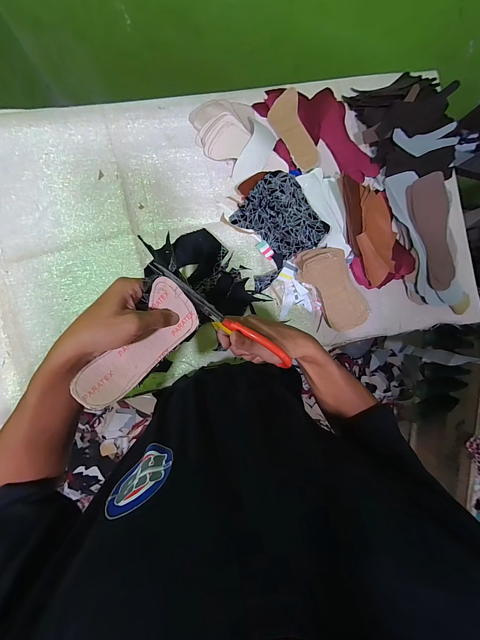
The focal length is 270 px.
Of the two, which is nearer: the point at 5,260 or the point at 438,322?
the point at 5,260

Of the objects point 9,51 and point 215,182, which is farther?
point 9,51

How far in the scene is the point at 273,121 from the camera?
579 mm

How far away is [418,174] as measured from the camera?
59.0 cm

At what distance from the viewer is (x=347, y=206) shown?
0.574 m

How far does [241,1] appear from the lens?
0.712 metres

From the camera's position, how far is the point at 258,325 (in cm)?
35.2

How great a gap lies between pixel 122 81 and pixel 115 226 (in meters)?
0.837

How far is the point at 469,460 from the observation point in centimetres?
78.1

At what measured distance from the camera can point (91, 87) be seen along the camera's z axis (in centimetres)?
102.2

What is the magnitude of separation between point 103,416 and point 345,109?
1.401 metres

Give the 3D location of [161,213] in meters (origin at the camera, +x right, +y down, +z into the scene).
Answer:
(-0.166, -0.226, 0.567)

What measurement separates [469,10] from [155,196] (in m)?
0.883

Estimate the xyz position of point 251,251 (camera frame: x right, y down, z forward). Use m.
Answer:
(0.025, -0.152, 0.593)

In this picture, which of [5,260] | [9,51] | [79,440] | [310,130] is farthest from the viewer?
[79,440]

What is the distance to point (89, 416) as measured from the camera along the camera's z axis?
3.898ft

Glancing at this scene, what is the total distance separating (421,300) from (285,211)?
0.384 meters

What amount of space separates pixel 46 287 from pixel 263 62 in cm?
89.6

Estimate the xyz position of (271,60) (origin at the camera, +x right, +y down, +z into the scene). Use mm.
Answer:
(96, -780, 800)

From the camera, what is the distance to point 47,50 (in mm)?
909

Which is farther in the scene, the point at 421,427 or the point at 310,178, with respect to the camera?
the point at 421,427

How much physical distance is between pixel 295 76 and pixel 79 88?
83.0 centimetres

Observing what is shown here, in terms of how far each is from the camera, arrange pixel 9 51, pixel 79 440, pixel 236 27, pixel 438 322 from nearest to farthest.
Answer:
pixel 438 322 → pixel 236 27 → pixel 9 51 → pixel 79 440
